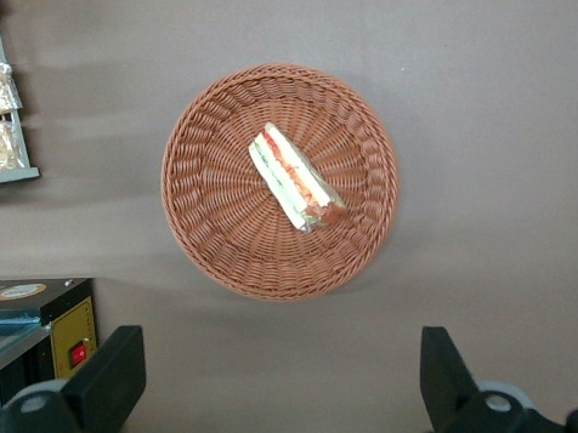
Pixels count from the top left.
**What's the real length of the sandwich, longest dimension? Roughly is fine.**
~14cm

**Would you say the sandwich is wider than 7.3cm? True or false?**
false

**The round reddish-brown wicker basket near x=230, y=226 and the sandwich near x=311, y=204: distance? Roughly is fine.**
~16cm

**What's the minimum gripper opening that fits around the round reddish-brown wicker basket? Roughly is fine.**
~29cm

